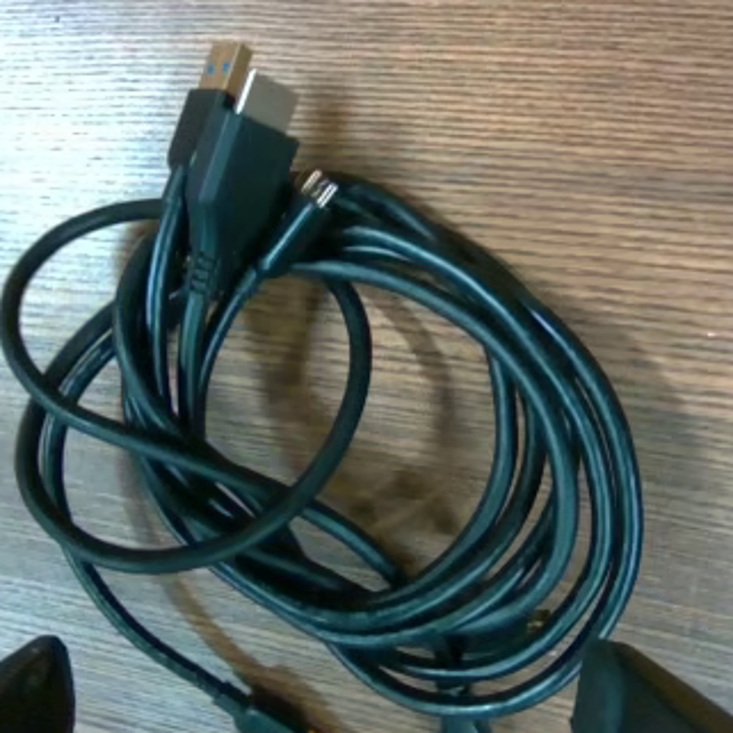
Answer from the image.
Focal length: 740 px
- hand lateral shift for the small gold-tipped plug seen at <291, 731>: 1.3 centimetres to the left
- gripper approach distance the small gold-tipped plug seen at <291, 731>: 8.6 centimetres
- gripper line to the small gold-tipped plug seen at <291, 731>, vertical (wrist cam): 10.6 centimetres down
